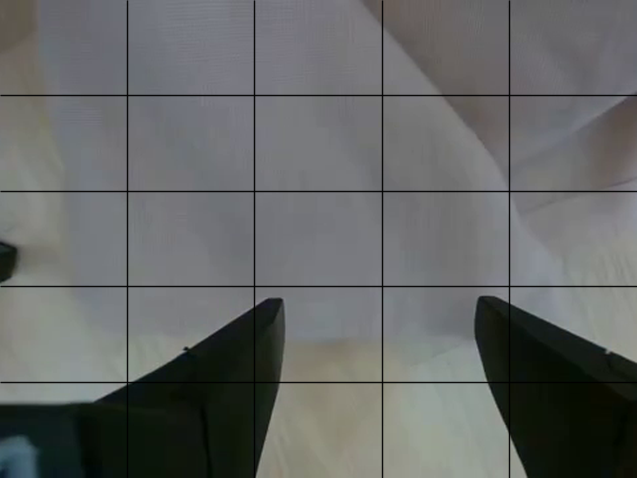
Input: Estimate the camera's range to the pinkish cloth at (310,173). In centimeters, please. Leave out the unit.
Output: 13.4
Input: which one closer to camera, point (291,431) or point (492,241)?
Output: point (492,241)
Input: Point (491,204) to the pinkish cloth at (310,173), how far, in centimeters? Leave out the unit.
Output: 5.7
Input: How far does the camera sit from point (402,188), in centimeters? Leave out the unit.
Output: 13.1
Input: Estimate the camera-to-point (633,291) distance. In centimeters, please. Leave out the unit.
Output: 13.4
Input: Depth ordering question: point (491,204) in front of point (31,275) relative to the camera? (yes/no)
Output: Yes.
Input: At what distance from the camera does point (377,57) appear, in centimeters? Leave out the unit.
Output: 12.5
